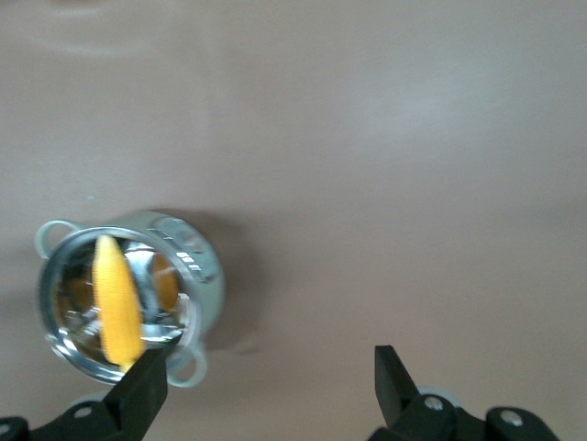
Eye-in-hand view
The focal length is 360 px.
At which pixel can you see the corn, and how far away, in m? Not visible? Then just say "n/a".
(117, 299), 0.474 metres
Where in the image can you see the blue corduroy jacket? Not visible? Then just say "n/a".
n/a
